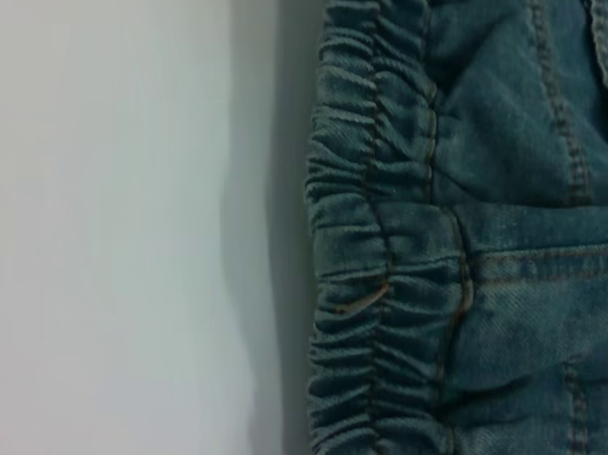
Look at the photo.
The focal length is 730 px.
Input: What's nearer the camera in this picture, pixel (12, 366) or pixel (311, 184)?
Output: pixel (12, 366)
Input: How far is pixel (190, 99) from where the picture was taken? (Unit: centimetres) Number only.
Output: 19.9
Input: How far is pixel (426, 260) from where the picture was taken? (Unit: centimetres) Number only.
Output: 20.1
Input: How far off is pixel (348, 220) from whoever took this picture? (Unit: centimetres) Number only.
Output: 19.9
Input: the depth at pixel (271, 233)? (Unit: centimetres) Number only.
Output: 20.4
